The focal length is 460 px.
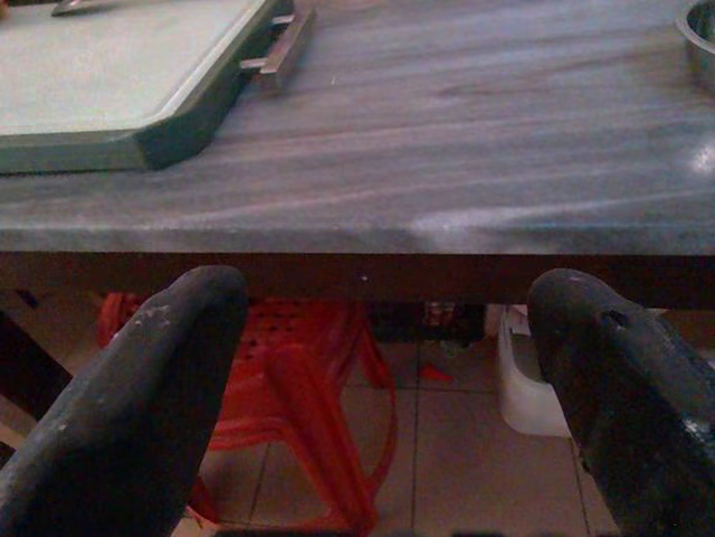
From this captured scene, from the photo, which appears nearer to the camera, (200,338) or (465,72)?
(200,338)

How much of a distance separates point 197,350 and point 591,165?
0.193 meters

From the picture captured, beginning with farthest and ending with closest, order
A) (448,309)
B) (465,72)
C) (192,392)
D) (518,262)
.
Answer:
(448,309) → (465,72) → (518,262) → (192,392)

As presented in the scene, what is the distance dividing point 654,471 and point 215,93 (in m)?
0.275

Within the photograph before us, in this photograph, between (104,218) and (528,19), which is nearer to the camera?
(104,218)

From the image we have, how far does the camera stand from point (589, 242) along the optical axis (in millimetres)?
181

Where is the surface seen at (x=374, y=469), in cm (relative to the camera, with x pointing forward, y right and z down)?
(77.3, 1.7, 34.5)

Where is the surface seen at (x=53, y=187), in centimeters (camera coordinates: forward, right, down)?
(23.9, -16.7, -4.3)

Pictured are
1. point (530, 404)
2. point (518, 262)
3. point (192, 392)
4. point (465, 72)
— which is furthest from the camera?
point (530, 404)

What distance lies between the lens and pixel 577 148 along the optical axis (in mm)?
214

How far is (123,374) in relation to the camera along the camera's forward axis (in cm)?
6.1

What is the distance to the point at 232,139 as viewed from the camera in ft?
0.840

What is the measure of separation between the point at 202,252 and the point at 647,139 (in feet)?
0.710

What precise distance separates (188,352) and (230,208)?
0.149 metres

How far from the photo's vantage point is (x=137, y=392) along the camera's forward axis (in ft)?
0.197

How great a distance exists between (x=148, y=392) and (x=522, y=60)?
0.302 metres

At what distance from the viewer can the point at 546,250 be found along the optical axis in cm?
18.5

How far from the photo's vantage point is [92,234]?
0.213 meters

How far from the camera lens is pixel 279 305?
47.8 cm

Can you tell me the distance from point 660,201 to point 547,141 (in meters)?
0.060

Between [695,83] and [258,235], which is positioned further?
[695,83]

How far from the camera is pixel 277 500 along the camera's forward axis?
799 millimetres

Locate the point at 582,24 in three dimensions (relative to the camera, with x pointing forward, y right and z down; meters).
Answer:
(0.322, 0.156, -0.174)
